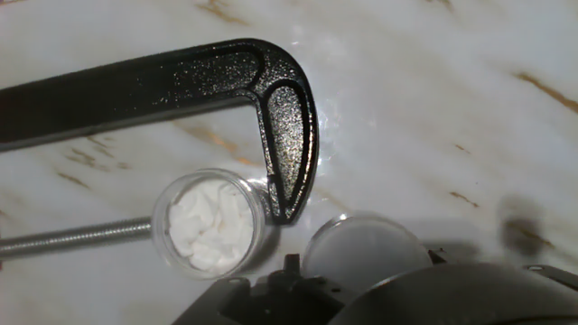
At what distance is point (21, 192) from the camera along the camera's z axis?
321mm

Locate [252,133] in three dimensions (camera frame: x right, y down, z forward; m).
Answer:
(-0.032, -0.024, 0.310)

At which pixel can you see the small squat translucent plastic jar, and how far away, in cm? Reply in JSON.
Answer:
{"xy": [213, 225], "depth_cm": 25.4}

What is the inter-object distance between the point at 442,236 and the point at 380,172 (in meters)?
0.064

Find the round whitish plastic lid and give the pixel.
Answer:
(366,250)

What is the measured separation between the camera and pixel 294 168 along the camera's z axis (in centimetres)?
29.0

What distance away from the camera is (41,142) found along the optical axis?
1.054 ft

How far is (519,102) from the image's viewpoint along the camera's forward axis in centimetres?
29.6

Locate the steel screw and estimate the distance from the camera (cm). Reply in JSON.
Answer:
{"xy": [72, 236], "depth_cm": 30.8}

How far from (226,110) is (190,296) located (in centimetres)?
14.2

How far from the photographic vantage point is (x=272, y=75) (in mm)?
296

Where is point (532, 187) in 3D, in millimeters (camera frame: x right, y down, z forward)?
(170, 17, 293)

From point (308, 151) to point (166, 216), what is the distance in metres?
0.105

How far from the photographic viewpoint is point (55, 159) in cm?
32.0

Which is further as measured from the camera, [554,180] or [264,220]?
[554,180]

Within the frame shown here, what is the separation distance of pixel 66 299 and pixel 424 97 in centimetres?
31.0

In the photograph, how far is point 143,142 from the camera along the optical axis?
31.6 cm

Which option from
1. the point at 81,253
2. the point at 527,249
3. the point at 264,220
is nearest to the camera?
the point at 264,220

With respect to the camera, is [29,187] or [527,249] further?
[29,187]

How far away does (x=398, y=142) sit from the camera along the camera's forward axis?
30.1 cm
